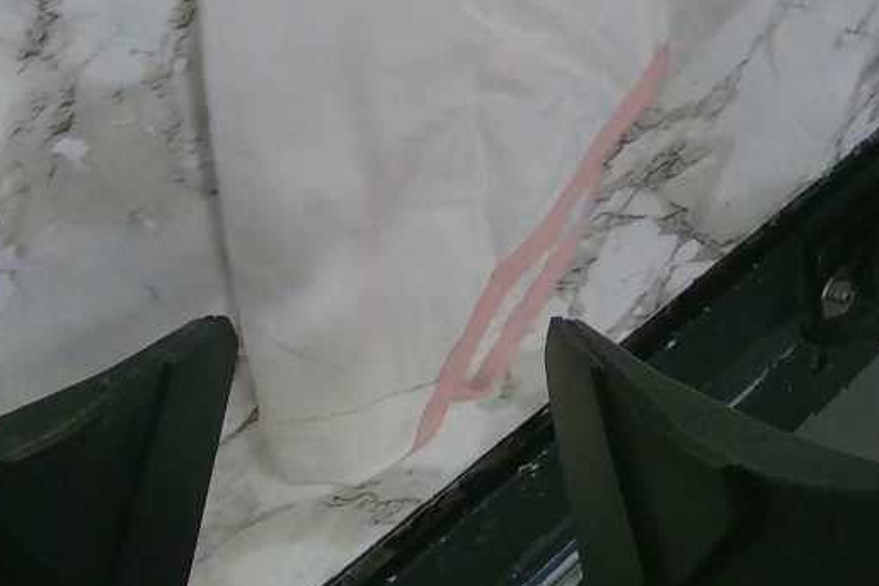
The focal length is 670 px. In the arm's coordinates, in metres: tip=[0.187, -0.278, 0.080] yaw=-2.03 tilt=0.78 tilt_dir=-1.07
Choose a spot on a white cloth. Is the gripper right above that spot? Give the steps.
White cloth: pixel (433, 7)
Where the gripper would land: (286, 262)
Error right in the picture ≈ 0.050 m
Error up in the picture ≈ 0.076 m
Picture right, in the arm's axes = (cos(yaw), sin(yaw)) = (cos(-2.03), sin(-2.03)) = (-0.443, -0.896)
Picture up, in the arm's axes = (-sin(yaw), cos(yaw)) = (0.896, -0.443)
Move = error right × picture right + error up × picture up = 0.050 × (-0.443, -0.896) + 0.076 × (0.896, -0.443) = (0.046, -0.078) m
Target = tip + move = (0.187, -0.278) + (0.046, -0.078) = (0.233, -0.356) m
Length of the move = √(0.046² + (-0.078)²) = 0.091 m
Lined up (within 0.02 m)? 0.091 ≥ 0.02, so no
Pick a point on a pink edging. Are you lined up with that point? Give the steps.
Pink edging: pixel (452, 387)
Where the gripper would land: (286, 262)
Error right in the picture ≈ 0.062 m
Error up in the picture ≈ -0.058 m
Picture right, in the arm's axes = (cos(yaw), sin(yaw)) = (cos(-2.03), sin(-2.03)) = (-0.443, -0.896)
Picture up, in the arm's axes = (-sin(yaw), cos(yaw)) = (0.896, -0.443)
Move = error right × picture right + error up × picture up = 0.062 × (-0.443, -0.896) + (-0.058) × (0.896, -0.443) = (-0.079, -0.030) m
Target = tip + move = (0.187, -0.278) + (-0.079, -0.030) = (0.108, -0.308) m
Length of the move = √((-0.079)² + (-0.030)²) = 0.085 m
Lined up (within 0.02 m)? 0.085 ≥ 0.02, so no
